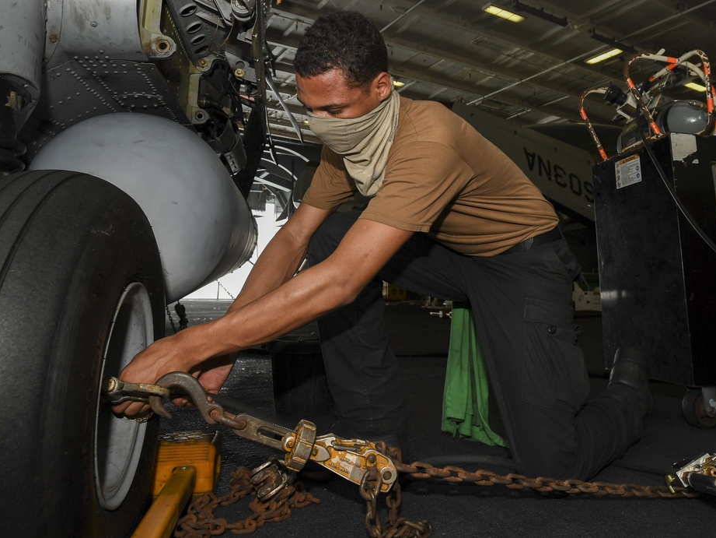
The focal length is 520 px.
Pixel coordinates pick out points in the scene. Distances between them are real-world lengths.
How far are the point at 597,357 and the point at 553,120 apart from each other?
11.1 m

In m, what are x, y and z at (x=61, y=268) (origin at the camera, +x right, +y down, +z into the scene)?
(-0.43, 0.00, 0.76)

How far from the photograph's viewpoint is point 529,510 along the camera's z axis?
1.26m

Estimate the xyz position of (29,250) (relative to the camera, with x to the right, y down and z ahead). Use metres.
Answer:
(-0.47, -0.03, 0.75)

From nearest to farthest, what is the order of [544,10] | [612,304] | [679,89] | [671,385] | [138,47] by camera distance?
[138,47] → [612,304] → [671,385] → [544,10] → [679,89]

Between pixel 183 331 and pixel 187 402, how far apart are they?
0.15 metres

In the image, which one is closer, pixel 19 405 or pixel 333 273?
pixel 19 405

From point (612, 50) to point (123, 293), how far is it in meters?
10.7

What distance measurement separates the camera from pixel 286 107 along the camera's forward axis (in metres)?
2.54

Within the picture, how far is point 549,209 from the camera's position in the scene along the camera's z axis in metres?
1.57

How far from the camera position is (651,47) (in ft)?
30.7

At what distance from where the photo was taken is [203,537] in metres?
1.06

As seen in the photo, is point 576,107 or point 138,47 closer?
point 138,47

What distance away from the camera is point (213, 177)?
58.7 inches

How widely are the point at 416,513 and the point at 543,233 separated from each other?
0.84 m

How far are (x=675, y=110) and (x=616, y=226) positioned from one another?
1.82 feet

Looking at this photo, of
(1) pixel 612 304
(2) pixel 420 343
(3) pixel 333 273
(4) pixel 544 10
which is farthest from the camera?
(4) pixel 544 10

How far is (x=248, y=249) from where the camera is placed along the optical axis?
249 centimetres

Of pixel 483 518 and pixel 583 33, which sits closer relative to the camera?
pixel 483 518

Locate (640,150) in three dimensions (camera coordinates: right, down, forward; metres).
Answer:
(1.15, -0.48, 2.12)

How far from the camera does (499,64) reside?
1035cm

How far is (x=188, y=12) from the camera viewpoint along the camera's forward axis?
178 cm

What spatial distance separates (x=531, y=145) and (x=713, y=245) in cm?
430
